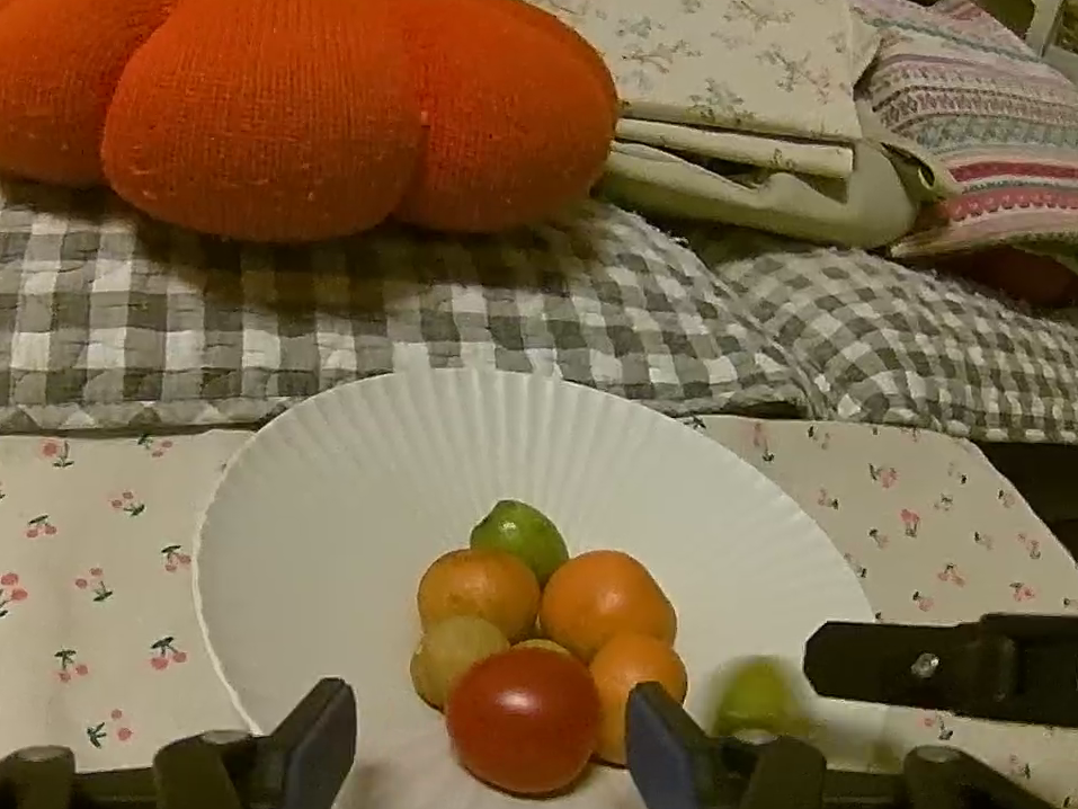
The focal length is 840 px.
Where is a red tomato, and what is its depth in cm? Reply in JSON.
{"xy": [524, 718], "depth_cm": 19.5}
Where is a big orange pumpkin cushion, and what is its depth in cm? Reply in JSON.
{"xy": [242, 107], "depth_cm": 27.8}
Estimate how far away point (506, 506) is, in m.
0.278
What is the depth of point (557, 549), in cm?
27.5
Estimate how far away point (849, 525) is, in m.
0.371
